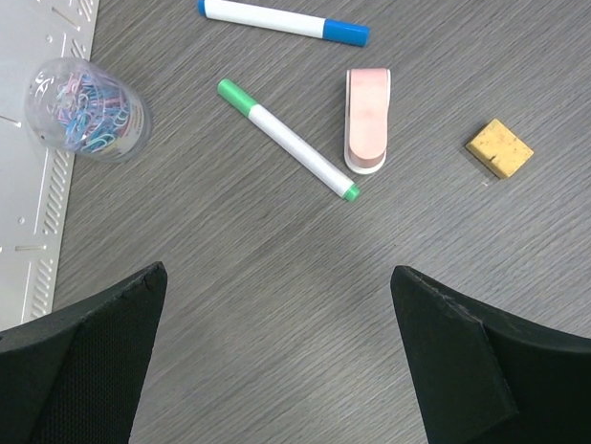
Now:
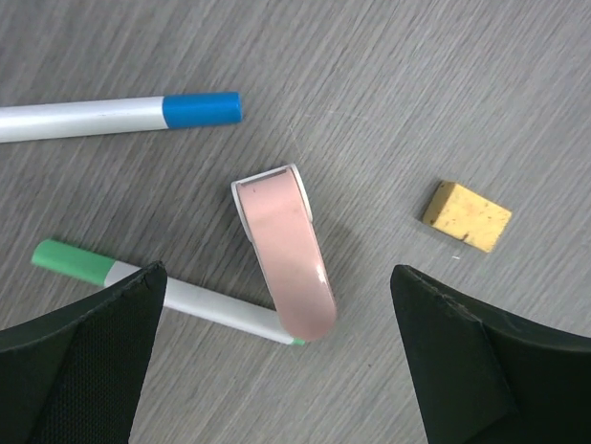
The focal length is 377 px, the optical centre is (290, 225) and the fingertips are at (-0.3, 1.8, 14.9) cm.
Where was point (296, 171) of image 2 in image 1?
[389, 73]
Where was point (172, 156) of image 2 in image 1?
[317, 56]
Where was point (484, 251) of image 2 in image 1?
[506, 176]
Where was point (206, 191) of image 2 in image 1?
[328, 82]
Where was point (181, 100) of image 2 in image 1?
[335, 24]
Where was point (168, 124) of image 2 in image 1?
[323, 36]
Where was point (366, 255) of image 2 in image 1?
[417, 158]
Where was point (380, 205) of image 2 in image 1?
[437, 126]
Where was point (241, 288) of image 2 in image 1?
[327, 149]
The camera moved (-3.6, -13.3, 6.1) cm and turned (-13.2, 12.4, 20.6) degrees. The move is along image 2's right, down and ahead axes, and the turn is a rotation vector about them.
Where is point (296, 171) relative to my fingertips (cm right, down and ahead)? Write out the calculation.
In image 1: (389, 73)
Lens distortion: small
Corrected for the turn = (389, 73) rotated by (13.2, -12.4, -20.6) degrees = (231, -49)
Disparity in y = -49 − 171 = -220 px
Pixels from centre = -49 − 225 = -274 px
Depth = (focal length × move down − pixels from centre × move ahead) ÷ disparity = (377 × (-13.3) − (-274) × 6.1) ÷ (-220) = (-5014.1 − (-1671.4)) ÷ (-220) = -3342.7 ÷ (-220) = 15.2 cm
Right of the camera = (x − centre x) × depth ÷ focal length = (296 − 290) × 15.2 ÷ 377 = 0.2 cm
Down from the camera = (y − centre y) × depth ÷ focal length = (171 − 225) × 15.2 ÷ 377 = -2.2 cm
Offset = (right, down, depth) − fingertips = (0.2, -2.2, 15.2) − (-0.3, 1.8, 14.9) = (0.5, -4.0, 0.3) cm
Would the fingertips close on that exact spot? no
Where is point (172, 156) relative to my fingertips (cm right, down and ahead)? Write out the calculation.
In image 1: (317, 56)
Lens distortion: small
Corrected for the turn = (317, 56) rotated by (13.2, -12.4, -20.6) degrees = (144, -50)
Disparity in y = -50 − 156 = -206 px
Pixels from centre = -50 − 225 = -275 px
Depth = (focal length × move down − pixels from centre × move ahead) ÷ disparity = (377 × (-13.3) − (-275) × 6.1) ÷ (-206) = (-5014.1 − (-1677.5)) ÷ (-206) = -3336.6 ÷ (-206) = 16.2 cm
Right of the camera = (x − centre x) × depth ÷ focal length = (172 − 290) × 16.2 ÷ 377 = -5.1 cm
Down from the camera = (y − centre y) × depth ÷ focal length = (156 − 225) × 16.2 ÷ 377 = -3.0 cm
Offset = (right, down, depth) − fingertips = (-5.1, -3.0, 16.2) − (-0.3, 1.8, 14.9) = (-4.8, -4.8, 1.3) cm
Would the fingertips close on that exact spot? no
